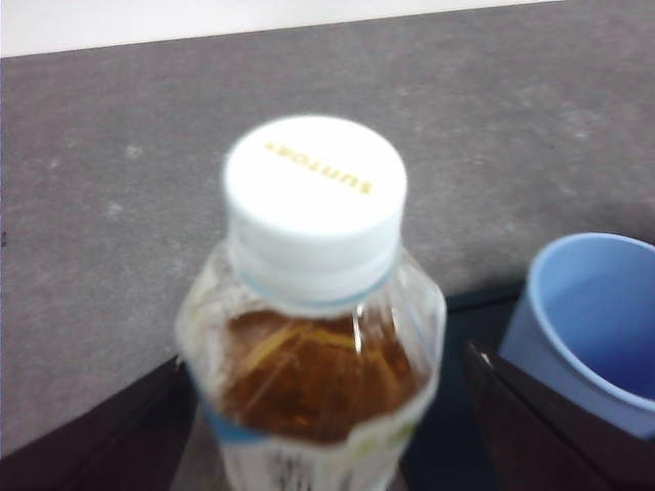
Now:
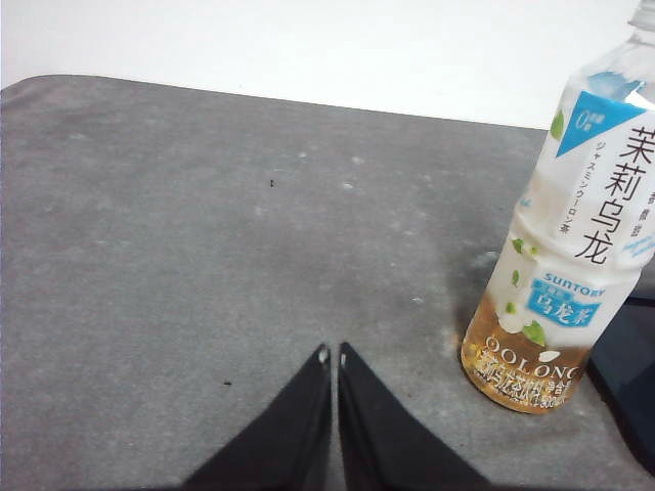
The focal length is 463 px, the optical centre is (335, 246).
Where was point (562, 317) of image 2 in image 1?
out of view
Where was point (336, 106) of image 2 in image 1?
[110, 47]
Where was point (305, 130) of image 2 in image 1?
[61, 110]
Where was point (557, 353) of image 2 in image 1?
out of view
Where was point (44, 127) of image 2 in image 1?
out of view
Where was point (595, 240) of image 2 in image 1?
out of view
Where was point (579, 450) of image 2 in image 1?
out of view
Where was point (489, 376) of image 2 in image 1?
out of view
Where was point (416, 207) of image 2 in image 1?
[208, 220]
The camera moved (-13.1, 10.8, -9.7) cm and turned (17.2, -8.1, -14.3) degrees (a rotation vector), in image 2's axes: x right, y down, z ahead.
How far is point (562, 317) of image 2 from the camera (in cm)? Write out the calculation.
Same point in image 1: out of view, so can't triangulate
Depth ≈ 22.1 cm
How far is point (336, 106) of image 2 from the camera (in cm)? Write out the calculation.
Same point in image 1: (110, 47)
Lens distortion: small
With the camera's turn undone = (110, 47) rotated by (-17.2, 8.1, 14.3) degrees = (233, 167)
Parallax in x = 233 − 336 = -103 px
Pixels from centre = 233 − 335 = -102 px
Depth = (focal length × move right − pixels from centre × move ahead) ÷ parallax = (463 × (-13.1) − (-102) × (-9.7)) ÷ (-103) = (-6065.3 − 989.4) ÷ (-103) = -7054.7 ÷ (-103) = 68.5 cm
